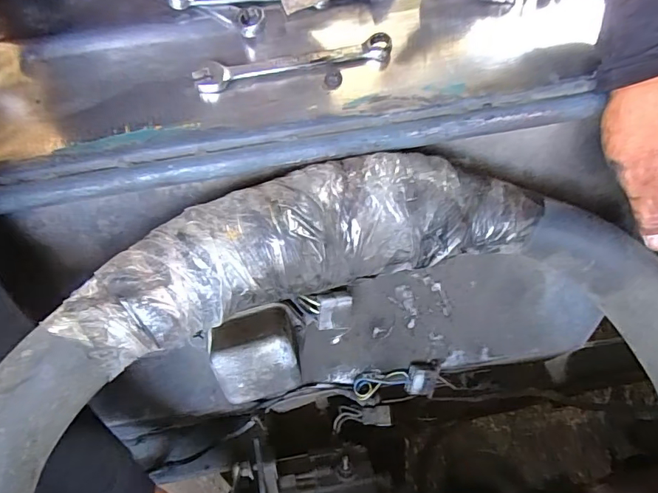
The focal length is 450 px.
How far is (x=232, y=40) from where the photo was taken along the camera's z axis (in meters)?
0.36

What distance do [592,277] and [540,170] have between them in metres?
0.10

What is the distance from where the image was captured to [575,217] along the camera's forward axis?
0.35 m

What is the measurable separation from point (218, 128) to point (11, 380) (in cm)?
20.3

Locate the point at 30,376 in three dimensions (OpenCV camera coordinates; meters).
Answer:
(-0.158, 0.069, 0.220)

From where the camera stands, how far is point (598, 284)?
36.2cm

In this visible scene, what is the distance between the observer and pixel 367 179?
1.007 ft

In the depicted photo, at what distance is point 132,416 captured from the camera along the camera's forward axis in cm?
40.8

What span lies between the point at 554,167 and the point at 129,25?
1.170 feet

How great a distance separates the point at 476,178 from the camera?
1.113 ft

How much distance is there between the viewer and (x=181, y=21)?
0.36 meters

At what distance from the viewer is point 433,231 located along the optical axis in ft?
1.05

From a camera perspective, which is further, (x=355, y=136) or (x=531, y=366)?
(x=531, y=366)

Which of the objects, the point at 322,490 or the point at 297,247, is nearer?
the point at 297,247

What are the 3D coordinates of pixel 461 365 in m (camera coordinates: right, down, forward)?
(0.134, 0.123, 0.460)

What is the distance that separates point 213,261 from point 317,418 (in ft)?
1.05

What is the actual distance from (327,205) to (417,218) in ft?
0.20

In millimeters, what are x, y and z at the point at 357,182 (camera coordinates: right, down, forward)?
(18, -40, 305)

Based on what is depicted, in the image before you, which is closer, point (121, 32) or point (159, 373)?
point (121, 32)

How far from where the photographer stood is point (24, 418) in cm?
20.9

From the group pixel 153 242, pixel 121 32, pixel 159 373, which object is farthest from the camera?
pixel 159 373

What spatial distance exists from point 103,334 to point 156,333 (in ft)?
0.10

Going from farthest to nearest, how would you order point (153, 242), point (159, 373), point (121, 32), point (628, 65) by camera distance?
1. point (159, 373)
2. point (121, 32)
3. point (628, 65)
4. point (153, 242)
